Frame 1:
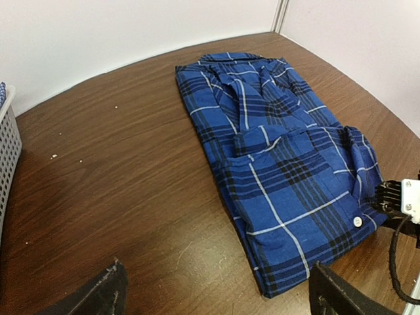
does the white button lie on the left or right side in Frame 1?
Right.
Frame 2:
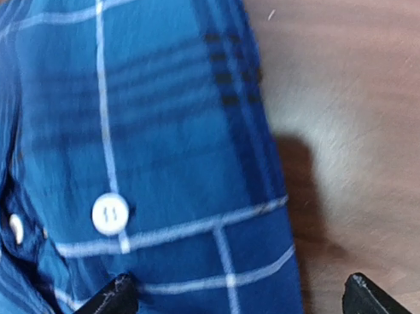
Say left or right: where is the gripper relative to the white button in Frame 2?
Right.
